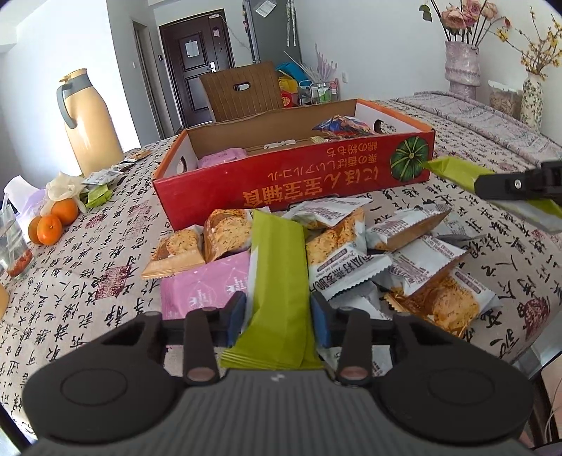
1. Do you see a green snack packet anywhere? Yes or no?
yes
2. Would you say the surface at (175, 64) sits under 200 cm away from the camera? Yes or no?
no
3. Where in the image can you see the yellow thermos? Don't guess: give null if it isn't shown.
(90, 119)
4. From where the camera is, is the red cardboard box @ (299, 172) the more distant one compared to the surface at (327, 333)? Yes or no? Don't guess: give null if it isn't shown.
yes
5. How do the surface at (159, 66) and the surface at (342, 50) compare, which is closer to the camera? Use a full sentence.
Measured from the camera, the closer of the surface at (159, 66) and the surface at (342, 50) is the surface at (342, 50).
